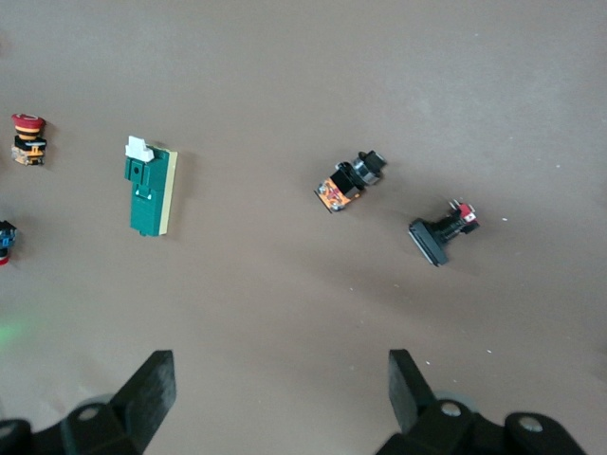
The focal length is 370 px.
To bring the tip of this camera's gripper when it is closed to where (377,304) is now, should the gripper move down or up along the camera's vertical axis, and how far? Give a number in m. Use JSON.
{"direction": "down", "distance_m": 0.030}

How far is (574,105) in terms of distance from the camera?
0.33 metres

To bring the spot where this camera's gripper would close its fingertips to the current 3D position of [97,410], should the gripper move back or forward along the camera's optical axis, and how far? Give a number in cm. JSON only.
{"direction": "back", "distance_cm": 5.8}

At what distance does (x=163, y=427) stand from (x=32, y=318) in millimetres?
334

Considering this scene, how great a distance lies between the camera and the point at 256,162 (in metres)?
0.46

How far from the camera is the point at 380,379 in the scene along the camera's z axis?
0.45 metres

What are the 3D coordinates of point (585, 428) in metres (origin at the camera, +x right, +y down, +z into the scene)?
(0.286, 0.205, 0.374)

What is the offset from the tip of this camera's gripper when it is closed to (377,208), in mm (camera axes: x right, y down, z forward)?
(90, -83, 247)

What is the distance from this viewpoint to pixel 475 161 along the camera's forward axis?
365 mm

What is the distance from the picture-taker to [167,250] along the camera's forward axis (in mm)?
537

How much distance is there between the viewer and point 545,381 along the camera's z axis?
38.0cm

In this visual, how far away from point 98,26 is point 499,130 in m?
0.53

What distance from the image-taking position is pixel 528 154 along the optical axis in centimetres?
34.7

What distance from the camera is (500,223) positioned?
1.205 ft

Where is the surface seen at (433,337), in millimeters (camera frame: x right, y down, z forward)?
(145, 124, 415)

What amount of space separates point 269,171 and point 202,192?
0.350 feet

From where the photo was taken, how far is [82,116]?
0.55 meters

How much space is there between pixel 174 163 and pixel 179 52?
0.462ft

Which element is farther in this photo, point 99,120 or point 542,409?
point 99,120

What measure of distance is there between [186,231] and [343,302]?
241 mm

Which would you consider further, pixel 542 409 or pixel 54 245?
pixel 54 245

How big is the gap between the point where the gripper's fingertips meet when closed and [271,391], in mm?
393

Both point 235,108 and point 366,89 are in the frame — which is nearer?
point 366,89

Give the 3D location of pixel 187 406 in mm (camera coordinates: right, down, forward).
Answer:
(-191, 284, 585)

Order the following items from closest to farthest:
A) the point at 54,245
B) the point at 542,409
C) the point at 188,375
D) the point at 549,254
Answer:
1. the point at 549,254
2. the point at 542,409
3. the point at 188,375
4. the point at 54,245

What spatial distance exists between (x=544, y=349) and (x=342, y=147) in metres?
0.30

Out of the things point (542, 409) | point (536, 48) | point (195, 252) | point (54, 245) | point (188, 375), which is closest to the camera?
point (536, 48)
